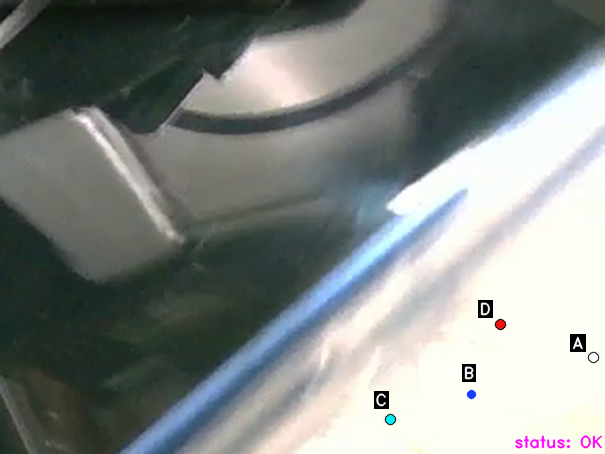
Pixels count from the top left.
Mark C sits 20 inches from the camera.
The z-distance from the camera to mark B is 21 inches.
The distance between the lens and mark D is 23 inches.
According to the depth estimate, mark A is 22 inches from the camera.
